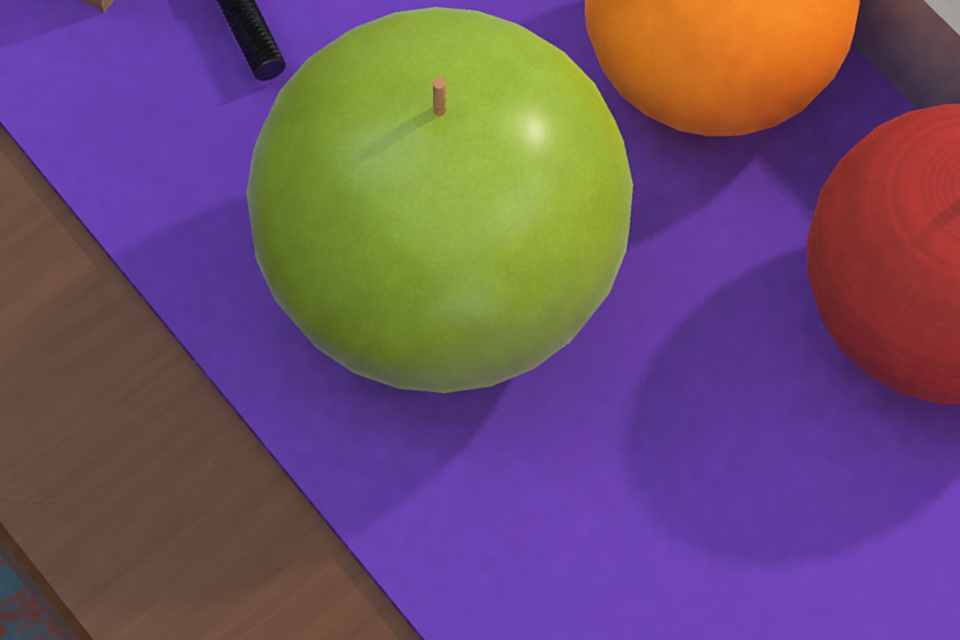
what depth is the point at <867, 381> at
0.540 m
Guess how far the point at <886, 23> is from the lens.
0.558 m
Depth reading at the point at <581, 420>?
0.536 m
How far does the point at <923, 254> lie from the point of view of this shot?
0.494 m
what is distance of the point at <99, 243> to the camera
0.554 m
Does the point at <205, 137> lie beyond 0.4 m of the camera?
yes
